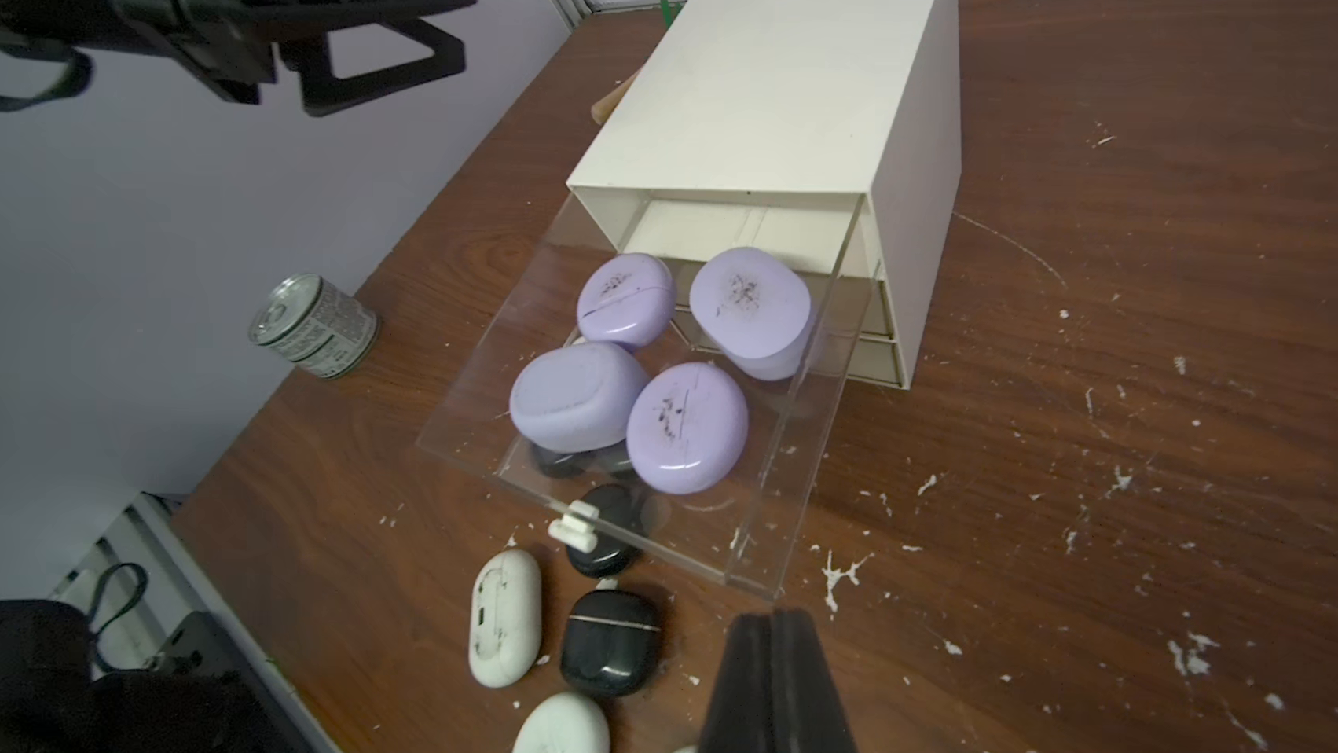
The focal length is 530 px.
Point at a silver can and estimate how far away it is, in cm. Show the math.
Pixel: (313, 324)
Edge pixels: (269, 297), (361, 357)
Size in the image = √((361 − 269)² + (357 − 297)²) = 110 px
True size ≈ 10.1 cm
Depth = focal length × true size ÷ size in the image = 530 × 10.1 ÷ 110 = 48.7 cm
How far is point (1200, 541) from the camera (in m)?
0.232
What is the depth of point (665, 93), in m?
0.294
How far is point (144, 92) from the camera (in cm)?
46.3
